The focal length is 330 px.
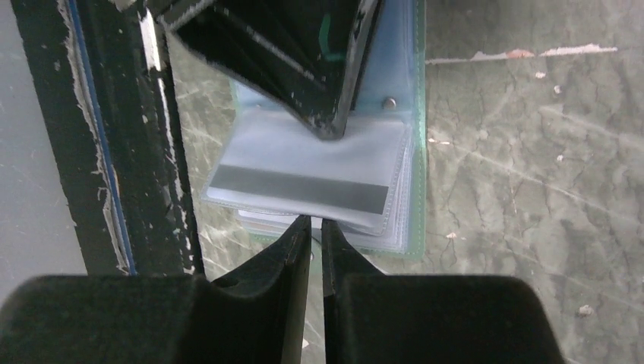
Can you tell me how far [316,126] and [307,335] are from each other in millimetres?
147

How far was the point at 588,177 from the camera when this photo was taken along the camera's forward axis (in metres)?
0.138

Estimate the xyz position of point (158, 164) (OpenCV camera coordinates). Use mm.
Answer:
(-114, -10, 221)

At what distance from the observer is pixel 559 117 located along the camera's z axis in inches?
5.37

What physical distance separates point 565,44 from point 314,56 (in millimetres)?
101

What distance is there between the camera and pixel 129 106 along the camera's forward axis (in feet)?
0.709

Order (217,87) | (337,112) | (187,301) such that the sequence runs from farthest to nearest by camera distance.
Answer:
(217,87) → (337,112) → (187,301)

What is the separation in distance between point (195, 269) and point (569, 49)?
0.248 meters

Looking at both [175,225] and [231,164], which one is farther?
[175,225]

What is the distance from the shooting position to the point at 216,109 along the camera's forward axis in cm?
19.4

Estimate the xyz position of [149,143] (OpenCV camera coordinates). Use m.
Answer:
(-0.119, -0.025, 0.219)

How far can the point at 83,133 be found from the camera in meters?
0.231

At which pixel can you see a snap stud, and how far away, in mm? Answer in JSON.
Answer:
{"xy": [389, 102], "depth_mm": 157}

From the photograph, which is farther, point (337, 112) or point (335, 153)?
point (335, 153)

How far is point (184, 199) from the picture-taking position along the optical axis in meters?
0.222

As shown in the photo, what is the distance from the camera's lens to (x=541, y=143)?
141 mm

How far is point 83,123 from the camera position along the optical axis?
22.9 centimetres

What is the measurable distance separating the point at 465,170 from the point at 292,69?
0.093 m
